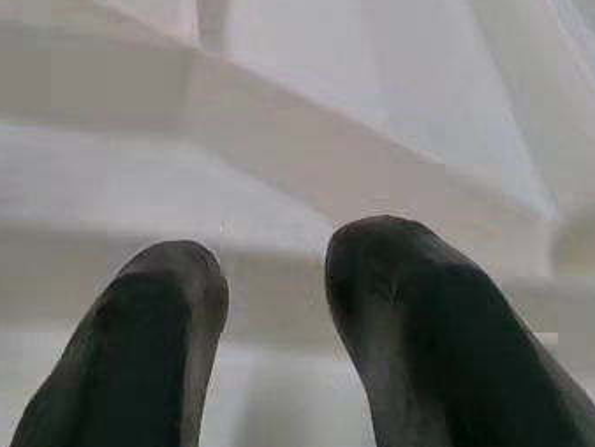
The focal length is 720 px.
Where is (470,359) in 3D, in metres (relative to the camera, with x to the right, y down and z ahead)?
(0.015, 0.012, 0.066)

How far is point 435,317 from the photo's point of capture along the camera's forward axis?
72 millimetres

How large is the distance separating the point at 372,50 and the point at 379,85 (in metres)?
0.020

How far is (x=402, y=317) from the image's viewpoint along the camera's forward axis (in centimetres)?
7.6

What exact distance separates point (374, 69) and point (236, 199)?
0.073 m

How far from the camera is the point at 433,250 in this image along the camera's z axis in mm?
85

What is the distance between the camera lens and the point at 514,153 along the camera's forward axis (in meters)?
0.195

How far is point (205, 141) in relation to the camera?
0.598 feet

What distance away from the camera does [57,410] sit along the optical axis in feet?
0.206

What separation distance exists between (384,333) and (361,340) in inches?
0.44

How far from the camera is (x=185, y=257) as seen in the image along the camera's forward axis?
86 millimetres

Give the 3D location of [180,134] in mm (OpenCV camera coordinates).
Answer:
(-31, -23, 182)

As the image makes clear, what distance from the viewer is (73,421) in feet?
0.199

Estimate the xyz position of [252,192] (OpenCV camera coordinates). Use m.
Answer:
(-0.011, -0.008, 0.175)

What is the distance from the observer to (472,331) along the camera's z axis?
0.069 metres
